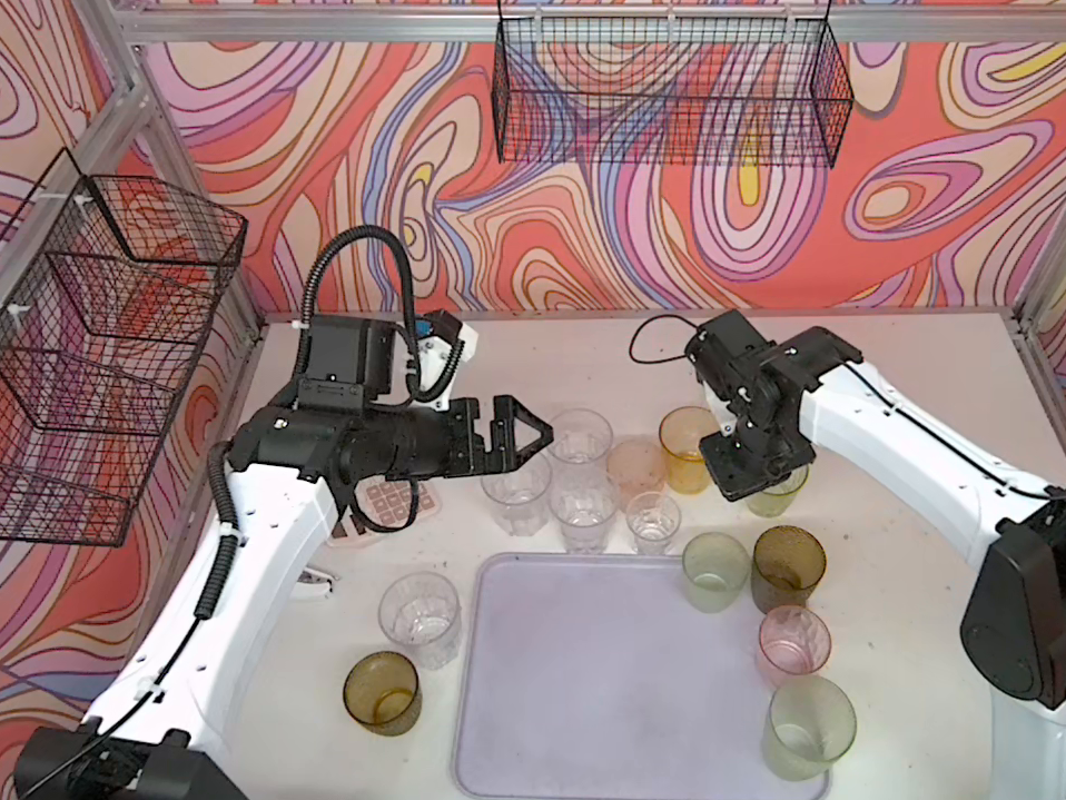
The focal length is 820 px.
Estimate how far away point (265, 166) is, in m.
1.06
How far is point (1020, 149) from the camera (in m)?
1.05
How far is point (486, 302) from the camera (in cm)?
125.6
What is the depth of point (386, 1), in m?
0.92
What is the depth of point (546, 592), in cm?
94.1
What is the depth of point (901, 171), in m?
1.09
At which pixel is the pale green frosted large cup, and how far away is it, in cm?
(810, 722), 83.7 cm
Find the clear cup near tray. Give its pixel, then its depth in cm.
(421, 611), 91.6 cm
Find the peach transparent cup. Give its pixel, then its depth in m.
(635, 465), 1.006 m
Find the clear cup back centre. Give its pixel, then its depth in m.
(580, 437), 1.048 m
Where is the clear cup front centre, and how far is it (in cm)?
(583, 500), 100.5 cm
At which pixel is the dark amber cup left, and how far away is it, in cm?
(383, 692), 85.7 cm
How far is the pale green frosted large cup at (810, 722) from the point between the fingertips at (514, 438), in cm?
42.2
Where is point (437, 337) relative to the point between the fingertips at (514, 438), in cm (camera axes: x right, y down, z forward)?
-5.8, -9.2, -7.5
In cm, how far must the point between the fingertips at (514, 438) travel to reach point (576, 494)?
23.1
